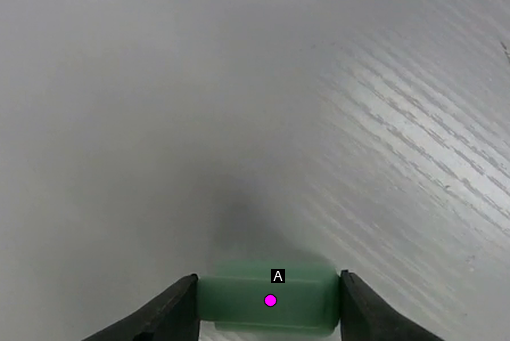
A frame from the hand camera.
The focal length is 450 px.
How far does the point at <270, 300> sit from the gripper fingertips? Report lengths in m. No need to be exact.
0.02

